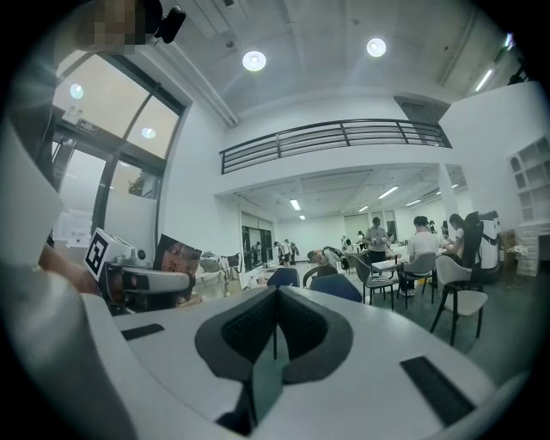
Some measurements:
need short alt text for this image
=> Fisheye view of a busy indoor workspace past a gripper
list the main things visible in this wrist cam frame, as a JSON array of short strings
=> ["gripper jaws", "chairs", "people", "balcony railing", "ceiling lights", "windows", "shelves"]
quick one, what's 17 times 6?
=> 17 times 6 is 102.
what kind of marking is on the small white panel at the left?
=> a black and white square fiducial-style marker
Determine whether the point located at (178, 256) is positioned at a distance of less than 0.34 feet from the camera. (Y/N)
=> N
Can you tell how far point (304, 109) is from the camera? Roughly is fine.
=> ~10 feet
